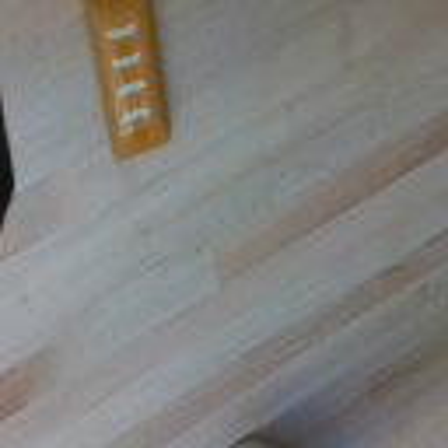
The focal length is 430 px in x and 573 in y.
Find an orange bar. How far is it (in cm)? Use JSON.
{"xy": [124, 33], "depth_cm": 34.0}
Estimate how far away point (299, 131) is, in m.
0.407
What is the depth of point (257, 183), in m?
0.414
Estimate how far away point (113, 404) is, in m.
0.441
